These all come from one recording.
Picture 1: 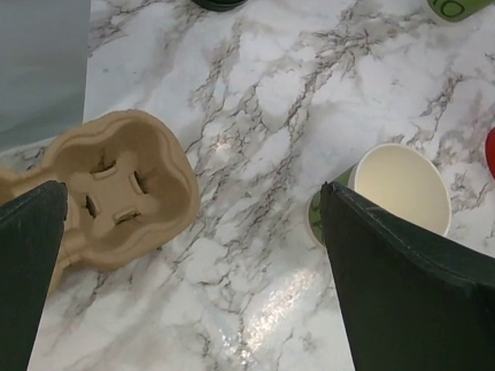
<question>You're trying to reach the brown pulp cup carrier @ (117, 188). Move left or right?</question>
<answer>left</answer>
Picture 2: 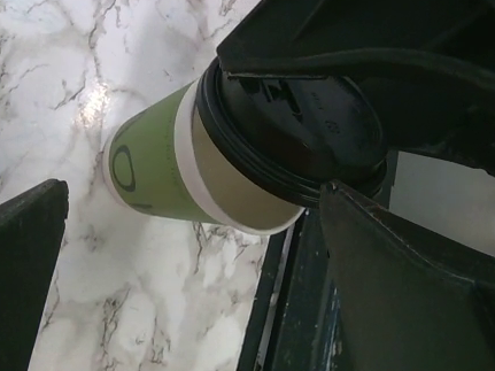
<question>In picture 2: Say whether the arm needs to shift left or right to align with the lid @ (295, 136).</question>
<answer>right</answer>
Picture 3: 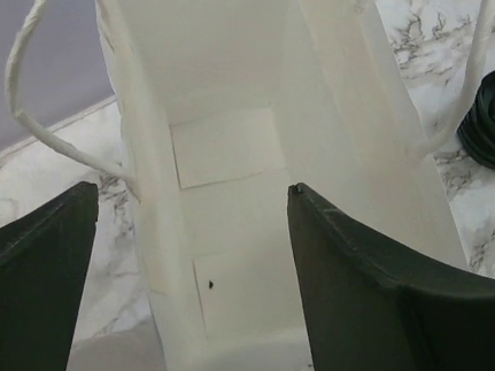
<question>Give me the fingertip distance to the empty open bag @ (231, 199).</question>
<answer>294 millimeters</answer>
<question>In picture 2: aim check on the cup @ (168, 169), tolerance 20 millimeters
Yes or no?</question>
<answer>no</answer>
